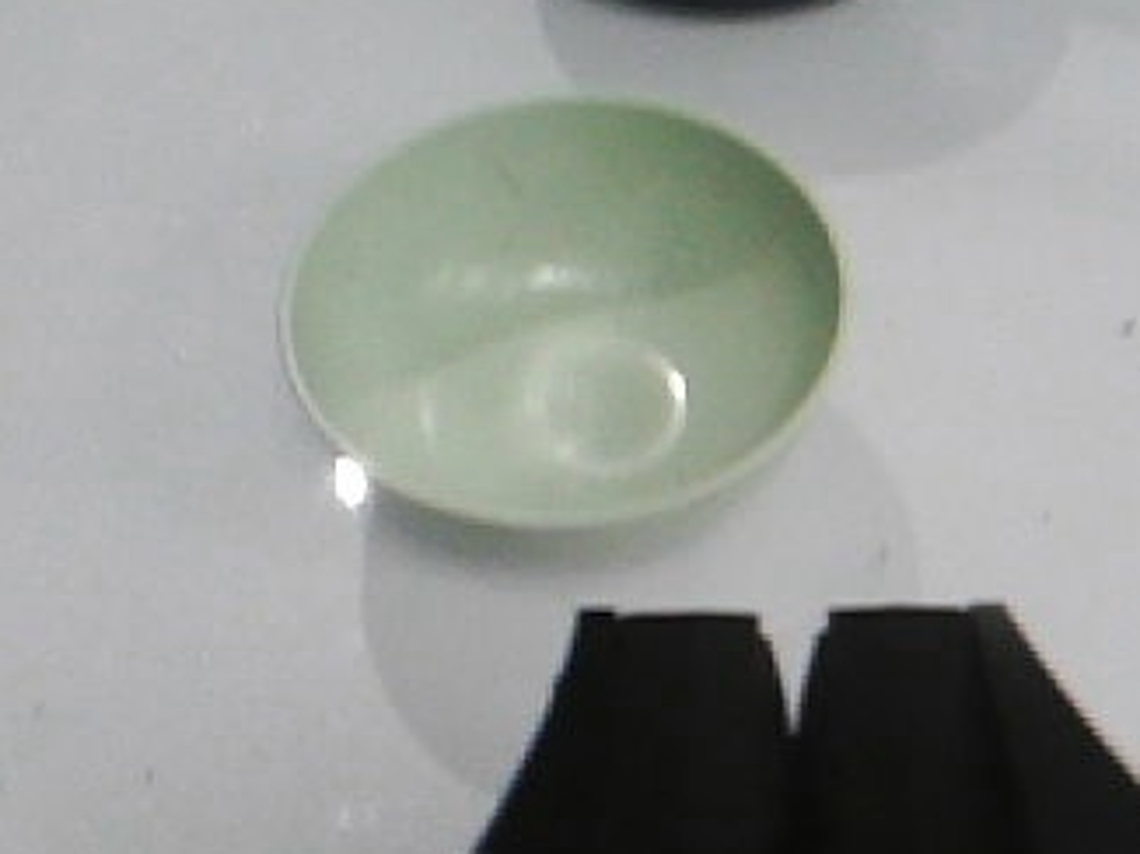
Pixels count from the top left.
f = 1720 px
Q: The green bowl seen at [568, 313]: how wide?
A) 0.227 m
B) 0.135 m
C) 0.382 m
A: B
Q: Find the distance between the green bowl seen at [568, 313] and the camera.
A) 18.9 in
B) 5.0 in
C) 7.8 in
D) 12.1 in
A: A
